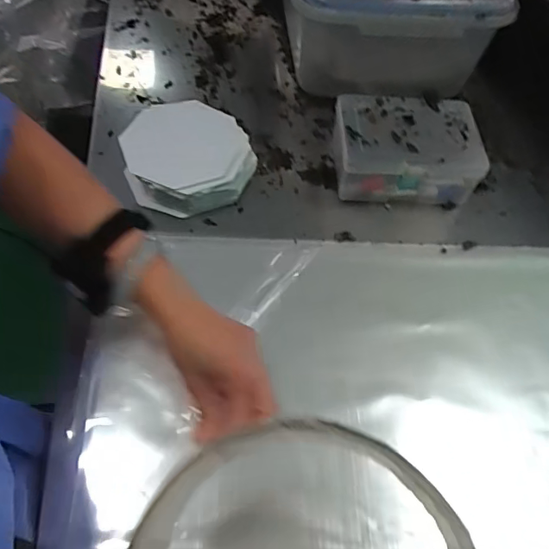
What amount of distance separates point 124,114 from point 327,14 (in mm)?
309

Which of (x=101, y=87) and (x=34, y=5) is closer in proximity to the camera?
(x=101, y=87)

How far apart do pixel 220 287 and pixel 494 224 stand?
0.375 metres

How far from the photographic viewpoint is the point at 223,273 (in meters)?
0.578

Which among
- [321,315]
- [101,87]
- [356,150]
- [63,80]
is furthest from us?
[63,80]

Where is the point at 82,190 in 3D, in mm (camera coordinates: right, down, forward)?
(-165, -72, 430)

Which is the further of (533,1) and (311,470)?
(533,1)

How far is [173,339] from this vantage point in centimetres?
44.1

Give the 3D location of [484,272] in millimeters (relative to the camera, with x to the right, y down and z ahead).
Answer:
(249, -3, 592)

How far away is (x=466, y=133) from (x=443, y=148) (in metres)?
0.046

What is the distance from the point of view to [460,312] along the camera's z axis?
553mm

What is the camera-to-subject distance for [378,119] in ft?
2.124

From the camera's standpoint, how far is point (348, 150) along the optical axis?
61.3 cm

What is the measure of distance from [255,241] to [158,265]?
171 millimetres

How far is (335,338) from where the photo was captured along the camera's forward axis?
1.771 ft

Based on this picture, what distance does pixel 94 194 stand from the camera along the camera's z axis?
43.5cm

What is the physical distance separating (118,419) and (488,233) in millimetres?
505

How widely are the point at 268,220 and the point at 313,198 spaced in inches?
2.91

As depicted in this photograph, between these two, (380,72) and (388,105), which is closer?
(388,105)

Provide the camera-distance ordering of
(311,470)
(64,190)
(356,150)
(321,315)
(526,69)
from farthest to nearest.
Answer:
(526,69) → (356,150) → (321,315) → (311,470) → (64,190)

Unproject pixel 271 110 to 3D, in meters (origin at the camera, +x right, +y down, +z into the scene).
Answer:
(-0.004, -0.243, 0.739)

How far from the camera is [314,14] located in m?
0.660

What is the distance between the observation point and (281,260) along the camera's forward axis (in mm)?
585
